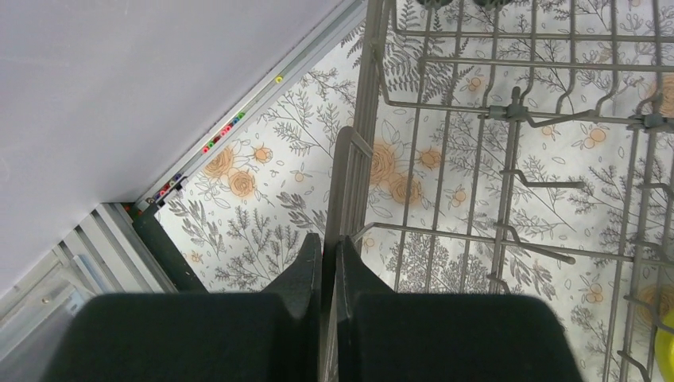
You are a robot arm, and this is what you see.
Compute the depth of the spot at pixel (280, 285) in camera coordinates. roughly 8.8 centimetres
Can you tell how far the spot at pixel (451, 214) is from the camera? roughly 32.5 centimetres
For this image, is the camera closer to the spot at pixel (25, 311) or not, when compared with the spot at pixel (407, 68)? no
